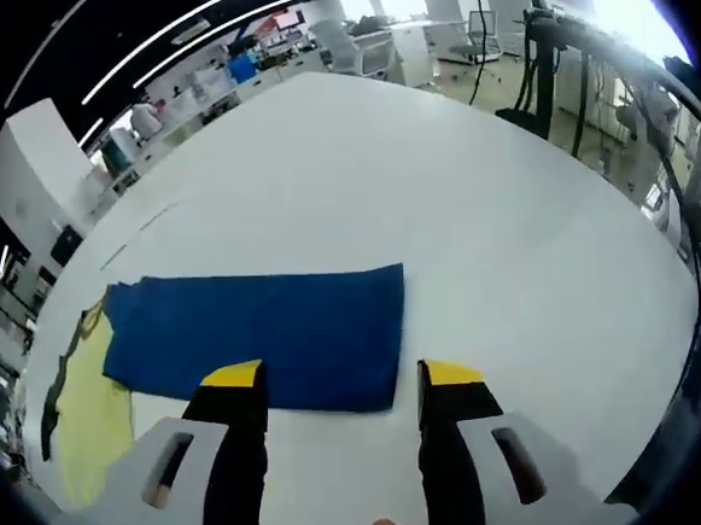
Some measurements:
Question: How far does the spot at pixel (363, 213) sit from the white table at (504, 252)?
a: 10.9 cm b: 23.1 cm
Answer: a

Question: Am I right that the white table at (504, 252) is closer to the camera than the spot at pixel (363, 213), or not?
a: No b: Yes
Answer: b

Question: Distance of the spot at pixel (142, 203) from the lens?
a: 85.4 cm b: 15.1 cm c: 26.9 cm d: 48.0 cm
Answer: d

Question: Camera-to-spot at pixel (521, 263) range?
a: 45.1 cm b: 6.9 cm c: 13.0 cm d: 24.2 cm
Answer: c

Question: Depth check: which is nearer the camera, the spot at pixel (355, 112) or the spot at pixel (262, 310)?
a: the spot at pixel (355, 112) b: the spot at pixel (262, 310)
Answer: b

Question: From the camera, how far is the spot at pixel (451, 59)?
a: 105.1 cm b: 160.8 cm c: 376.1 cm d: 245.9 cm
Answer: d

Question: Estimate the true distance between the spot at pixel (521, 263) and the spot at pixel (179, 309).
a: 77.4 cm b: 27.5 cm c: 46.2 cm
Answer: b

